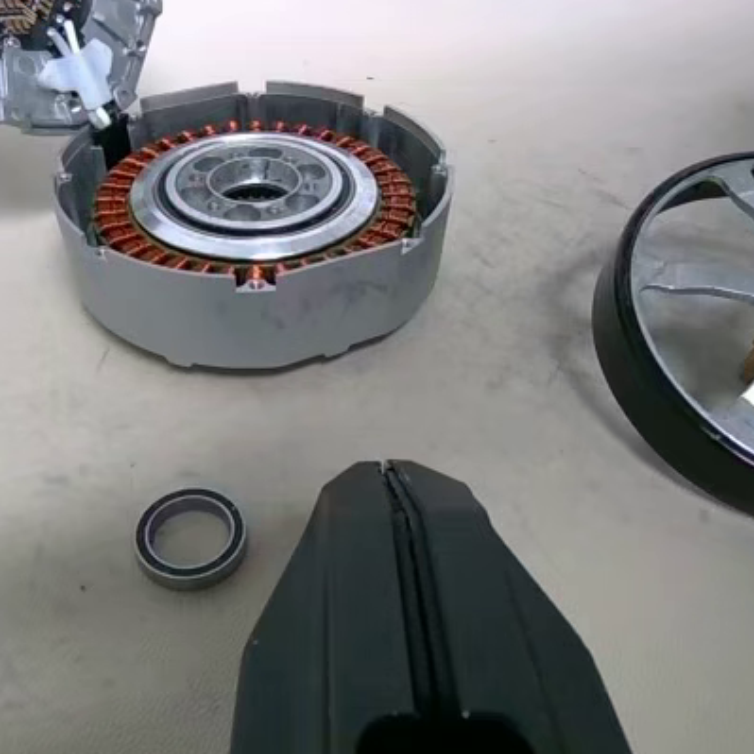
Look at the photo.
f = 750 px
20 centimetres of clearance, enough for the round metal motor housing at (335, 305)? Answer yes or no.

yes

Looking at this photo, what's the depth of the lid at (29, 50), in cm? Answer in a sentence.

From where the picture was taken, the lid at (29, 50) is about 18.2 centimetres away.

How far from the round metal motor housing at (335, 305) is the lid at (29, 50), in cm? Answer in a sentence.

The estimated distance from the round metal motor housing at (335, 305) to the lid at (29, 50) is 10.3 centimetres.

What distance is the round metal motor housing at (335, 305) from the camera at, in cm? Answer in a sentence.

Relative to the camera, the round metal motor housing at (335, 305) sits at a depth of 15.9 centimetres.

